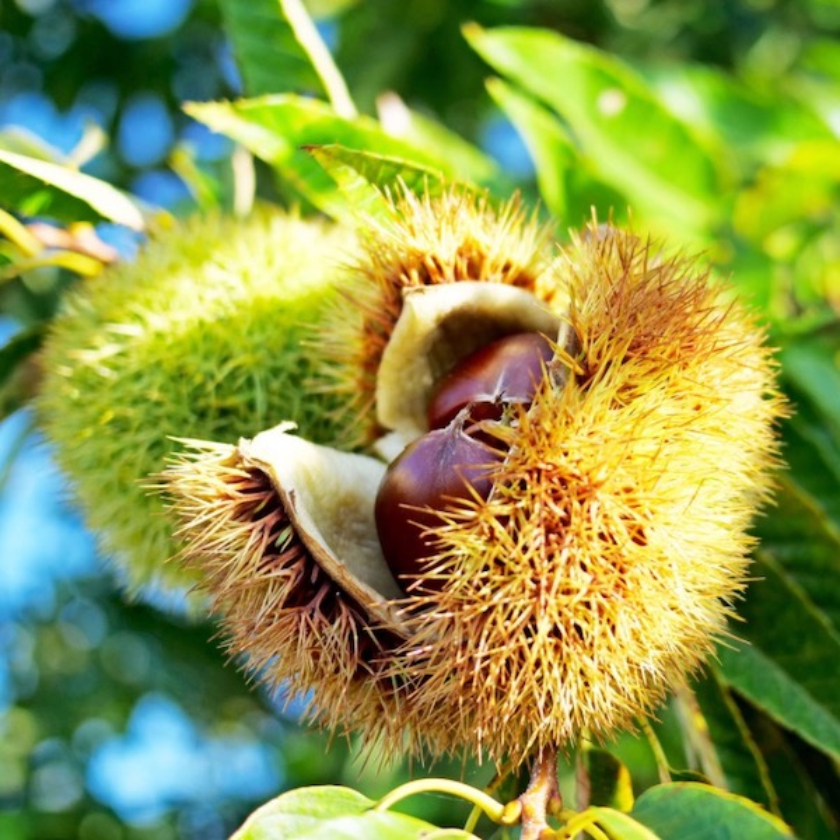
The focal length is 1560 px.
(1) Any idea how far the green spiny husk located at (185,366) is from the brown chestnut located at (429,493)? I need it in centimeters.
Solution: 6.4 cm
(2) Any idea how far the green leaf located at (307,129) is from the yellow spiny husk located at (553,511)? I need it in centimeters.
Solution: 10.1 cm
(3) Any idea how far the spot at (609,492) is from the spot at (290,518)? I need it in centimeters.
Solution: 5.0 cm
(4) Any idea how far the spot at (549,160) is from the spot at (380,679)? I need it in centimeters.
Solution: 13.6 cm
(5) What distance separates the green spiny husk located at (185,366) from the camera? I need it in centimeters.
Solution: 27.6 cm
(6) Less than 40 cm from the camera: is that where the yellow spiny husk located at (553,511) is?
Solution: yes
